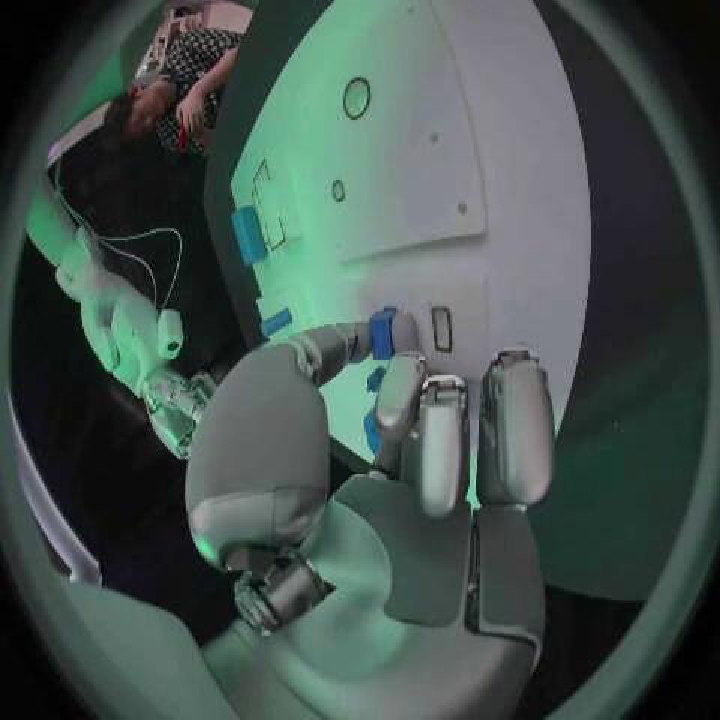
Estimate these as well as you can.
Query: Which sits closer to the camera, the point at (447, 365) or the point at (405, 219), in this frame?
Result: the point at (405, 219)
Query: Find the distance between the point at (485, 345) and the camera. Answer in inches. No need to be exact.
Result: 4 inches
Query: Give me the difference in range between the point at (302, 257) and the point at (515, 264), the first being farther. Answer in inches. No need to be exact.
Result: 4 inches
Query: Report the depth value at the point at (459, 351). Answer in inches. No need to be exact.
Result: 4 inches
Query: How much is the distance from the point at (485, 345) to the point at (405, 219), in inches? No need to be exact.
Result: 3 inches
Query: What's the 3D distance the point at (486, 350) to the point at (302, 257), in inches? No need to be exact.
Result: 7 inches
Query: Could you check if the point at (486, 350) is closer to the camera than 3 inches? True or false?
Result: false
